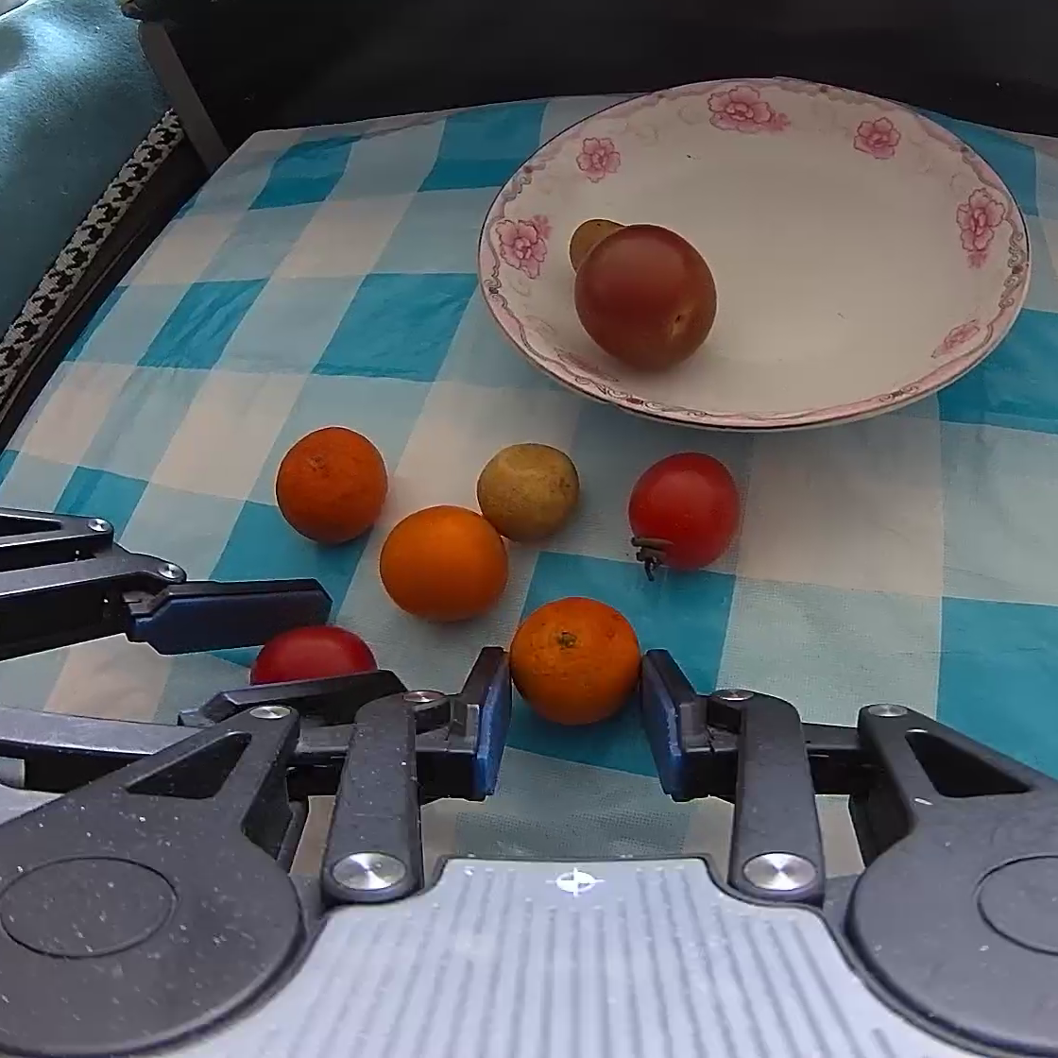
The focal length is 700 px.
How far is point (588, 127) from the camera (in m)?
0.255
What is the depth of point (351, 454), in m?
0.201
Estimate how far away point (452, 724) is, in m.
0.102
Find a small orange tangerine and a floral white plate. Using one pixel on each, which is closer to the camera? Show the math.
Small orange tangerine: pixel (572, 657), depth ≈ 13.6 cm
Floral white plate: pixel (828, 255), depth ≈ 22.5 cm
Depths: 13.6 < 22.5
Answer: small orange tangerine
